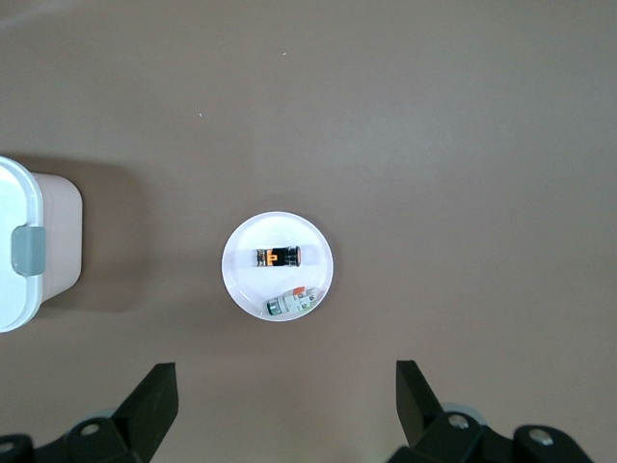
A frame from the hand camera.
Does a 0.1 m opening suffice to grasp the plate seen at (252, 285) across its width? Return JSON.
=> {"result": false}
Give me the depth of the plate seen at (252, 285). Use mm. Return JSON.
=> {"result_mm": 636}
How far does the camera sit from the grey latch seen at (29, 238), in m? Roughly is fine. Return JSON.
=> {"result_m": 0.48}
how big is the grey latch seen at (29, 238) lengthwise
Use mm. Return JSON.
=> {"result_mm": 63}
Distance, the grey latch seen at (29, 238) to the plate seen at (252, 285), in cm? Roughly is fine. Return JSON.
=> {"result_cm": 32}
